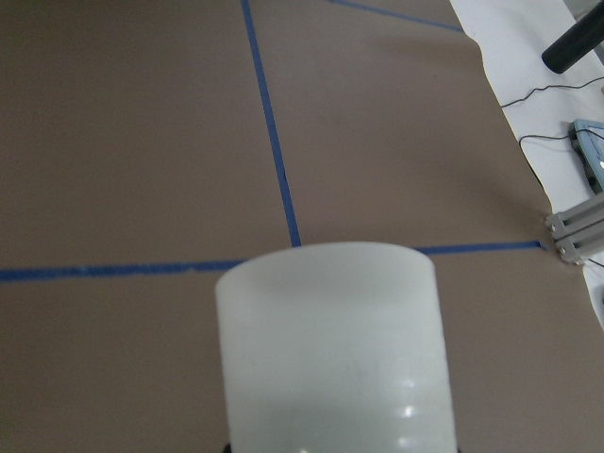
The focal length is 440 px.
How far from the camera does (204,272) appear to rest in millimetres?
373

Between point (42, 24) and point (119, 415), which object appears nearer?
point (119, 415)

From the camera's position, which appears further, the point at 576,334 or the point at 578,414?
the point at 576,334

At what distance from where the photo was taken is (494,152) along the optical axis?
24.42 inches

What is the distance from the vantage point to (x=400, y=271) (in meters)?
0.12

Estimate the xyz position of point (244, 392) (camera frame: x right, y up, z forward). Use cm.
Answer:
(-1.5, -4.4, 11.5)

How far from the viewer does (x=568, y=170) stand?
864mm

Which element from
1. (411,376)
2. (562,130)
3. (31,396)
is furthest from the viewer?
(562,130)

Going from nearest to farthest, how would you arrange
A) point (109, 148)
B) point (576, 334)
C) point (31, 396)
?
point (31, 396) < point (109, 148) < point (576, 334)

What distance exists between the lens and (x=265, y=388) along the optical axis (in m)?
0.11

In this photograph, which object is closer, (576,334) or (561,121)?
(576,334)

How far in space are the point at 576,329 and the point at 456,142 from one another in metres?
0.28

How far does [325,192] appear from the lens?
0.46 m

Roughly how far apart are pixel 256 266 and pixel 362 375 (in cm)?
4.1

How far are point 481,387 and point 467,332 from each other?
0.05m

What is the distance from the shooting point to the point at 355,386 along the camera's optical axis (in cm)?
10.5

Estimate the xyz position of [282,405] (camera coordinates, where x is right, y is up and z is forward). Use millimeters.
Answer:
(-5, -44, 107)

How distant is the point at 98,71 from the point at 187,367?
29.2 centimetres

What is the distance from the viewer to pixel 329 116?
1.702ft

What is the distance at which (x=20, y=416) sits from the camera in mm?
281

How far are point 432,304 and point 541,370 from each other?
43.6cm

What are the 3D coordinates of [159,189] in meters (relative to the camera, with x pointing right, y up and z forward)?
(-0.129, 0.032, 0.390)

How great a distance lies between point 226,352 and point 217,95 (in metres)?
0.39
